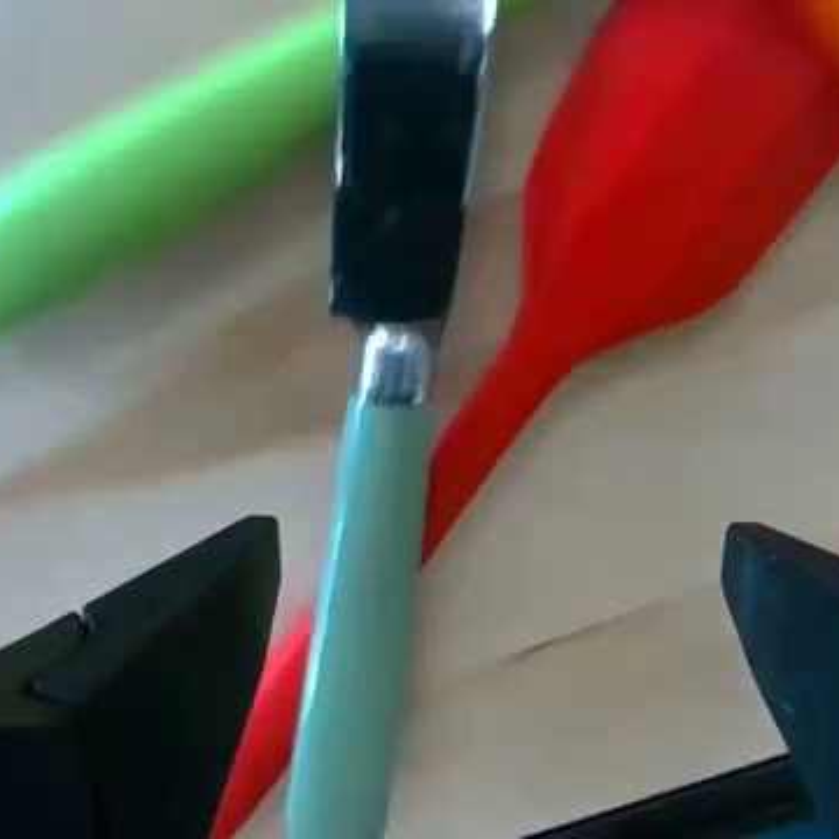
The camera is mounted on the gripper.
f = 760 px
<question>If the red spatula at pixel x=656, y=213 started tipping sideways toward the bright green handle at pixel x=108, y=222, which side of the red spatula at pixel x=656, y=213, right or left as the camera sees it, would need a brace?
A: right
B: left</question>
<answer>B</answer>
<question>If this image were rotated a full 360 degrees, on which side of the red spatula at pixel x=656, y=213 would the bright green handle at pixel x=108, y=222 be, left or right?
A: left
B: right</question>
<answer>A</answer>
